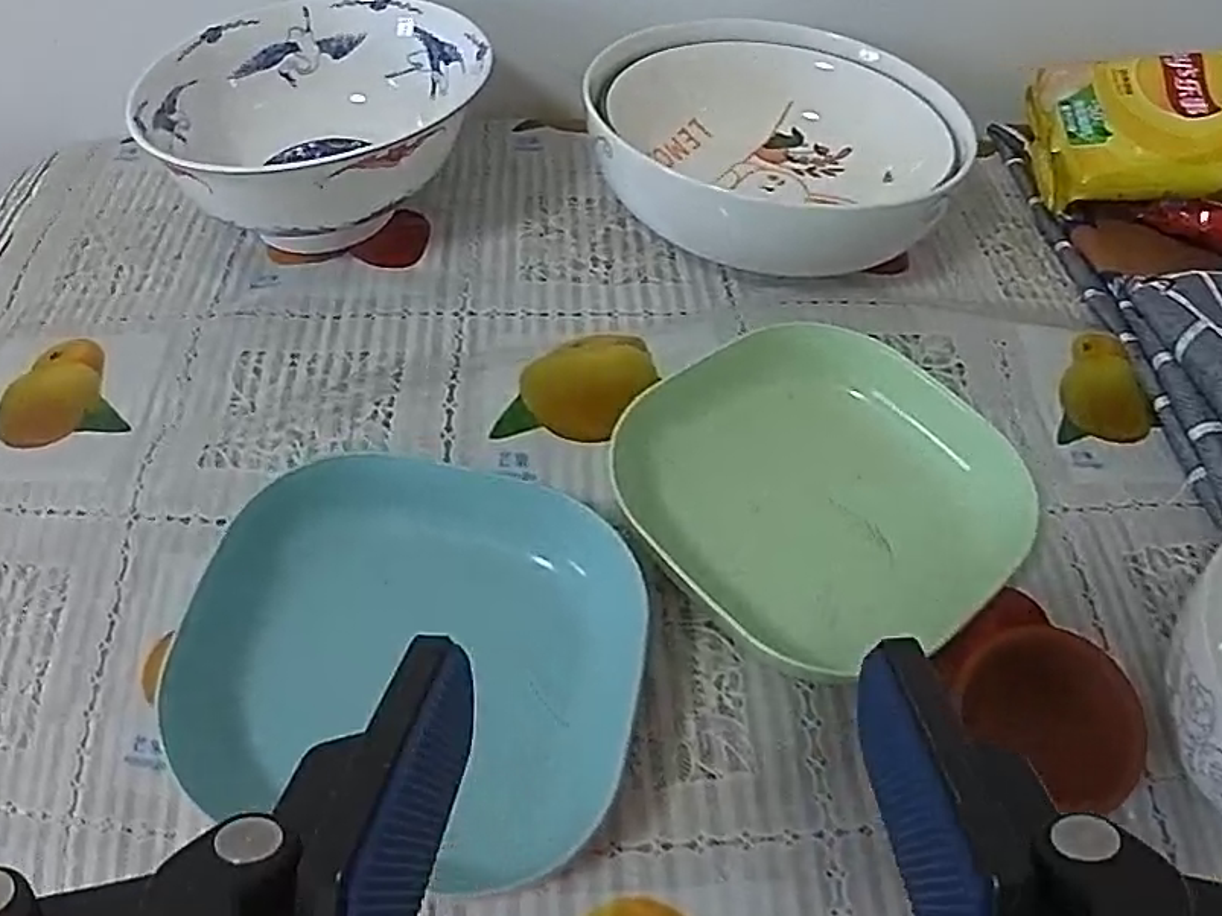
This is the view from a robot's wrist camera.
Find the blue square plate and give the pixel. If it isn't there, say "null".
(375, 568)
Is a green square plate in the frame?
yes
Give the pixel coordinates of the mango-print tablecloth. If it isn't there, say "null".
(55, 568)
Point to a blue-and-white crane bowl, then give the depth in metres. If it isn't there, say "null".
(306, 119), 0.469 m
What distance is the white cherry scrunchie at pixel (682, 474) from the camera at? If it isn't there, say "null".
null
